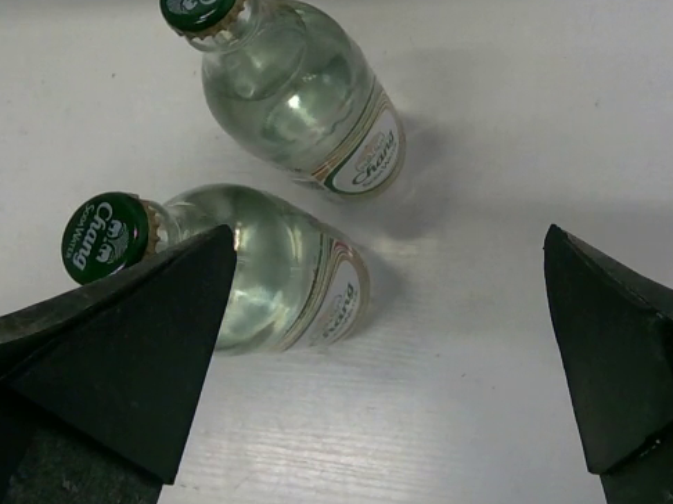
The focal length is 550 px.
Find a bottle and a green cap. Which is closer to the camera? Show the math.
Bottle: at (291, 87), depth ≈ 19.3 cm
Green cap: at (107, 233), depth ≈ 14.5 cm
Comparison: 14.5 < 19.3
Closer: green cap
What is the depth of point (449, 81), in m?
0.321
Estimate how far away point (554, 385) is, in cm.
26.4
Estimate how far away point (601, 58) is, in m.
0.304
